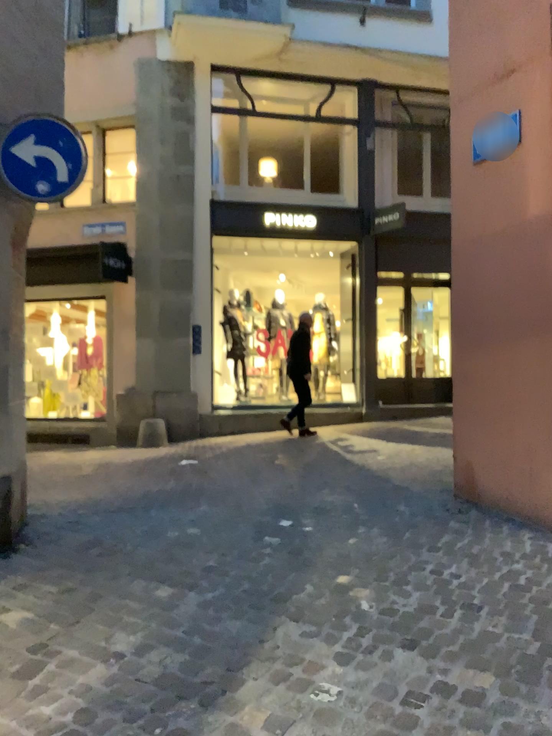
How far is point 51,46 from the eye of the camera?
4305 mm

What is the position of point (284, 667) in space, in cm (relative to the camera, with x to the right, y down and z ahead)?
(4, 117, 234)

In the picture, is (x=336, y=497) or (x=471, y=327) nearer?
(x=471, y=327)

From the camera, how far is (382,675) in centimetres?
224

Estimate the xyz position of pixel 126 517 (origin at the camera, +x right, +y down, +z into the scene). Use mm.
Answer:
(-1020, 1084, 4230)

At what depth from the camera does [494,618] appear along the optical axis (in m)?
2.61

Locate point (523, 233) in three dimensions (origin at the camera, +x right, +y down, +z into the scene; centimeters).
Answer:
(152, -78, 376)

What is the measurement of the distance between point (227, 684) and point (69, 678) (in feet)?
2.11

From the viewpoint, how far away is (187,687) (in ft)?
7.40

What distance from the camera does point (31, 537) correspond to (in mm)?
3863

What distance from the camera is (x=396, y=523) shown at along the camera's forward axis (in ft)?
13.1

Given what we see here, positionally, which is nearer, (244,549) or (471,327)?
(244,549)

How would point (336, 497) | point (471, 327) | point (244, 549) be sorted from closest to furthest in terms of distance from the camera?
point (244, 549)
point (471, 327)
point (336, 497)

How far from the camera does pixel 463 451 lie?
4398 millimetres

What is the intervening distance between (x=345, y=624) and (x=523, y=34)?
3605mm

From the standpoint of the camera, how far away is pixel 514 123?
3889mm

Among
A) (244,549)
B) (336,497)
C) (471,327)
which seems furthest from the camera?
(336,497)

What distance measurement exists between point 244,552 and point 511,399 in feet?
6.30

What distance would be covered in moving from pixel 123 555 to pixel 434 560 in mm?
1745

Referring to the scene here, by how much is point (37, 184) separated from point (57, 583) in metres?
2.36

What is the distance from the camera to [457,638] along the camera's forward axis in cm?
247

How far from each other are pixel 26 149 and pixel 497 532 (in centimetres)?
370
